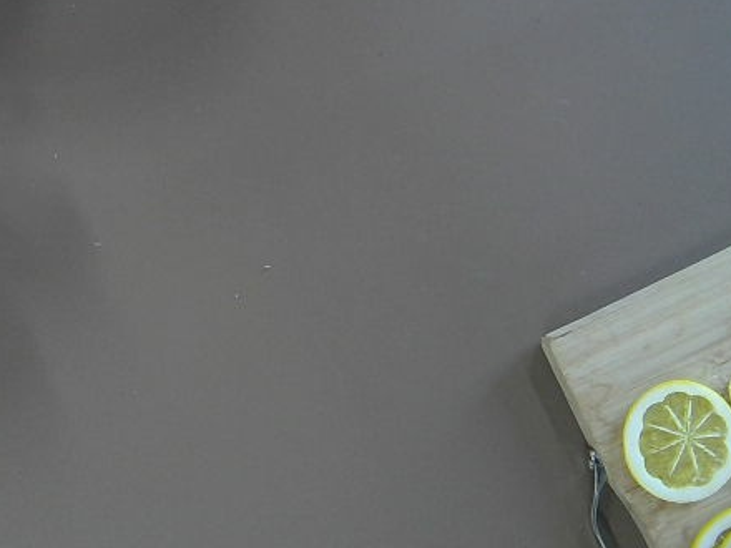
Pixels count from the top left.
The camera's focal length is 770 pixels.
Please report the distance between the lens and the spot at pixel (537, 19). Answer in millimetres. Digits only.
417
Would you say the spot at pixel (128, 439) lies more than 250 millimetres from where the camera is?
Yes.
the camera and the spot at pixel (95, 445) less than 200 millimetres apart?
No.
